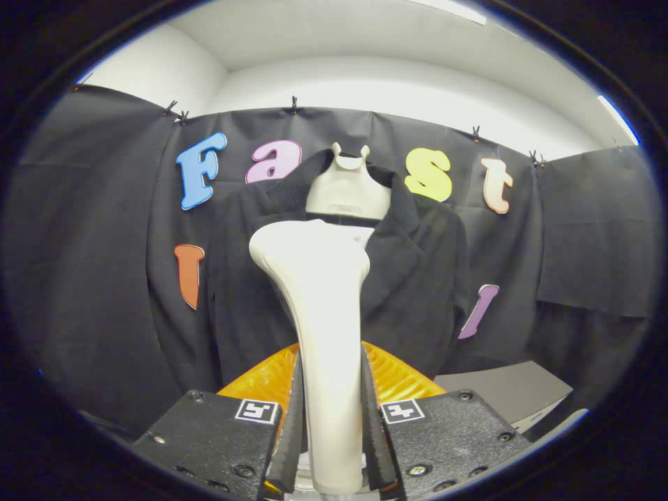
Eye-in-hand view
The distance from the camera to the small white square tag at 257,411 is 5.6 cm.
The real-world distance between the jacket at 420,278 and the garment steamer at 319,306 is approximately 20.7 cm.
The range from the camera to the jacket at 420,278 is 28.8 cm.
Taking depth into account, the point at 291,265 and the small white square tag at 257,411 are 9.8 cm apart.
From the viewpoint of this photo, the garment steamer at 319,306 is 12.4 cm away.
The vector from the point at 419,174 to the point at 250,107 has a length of 82.8 cm.
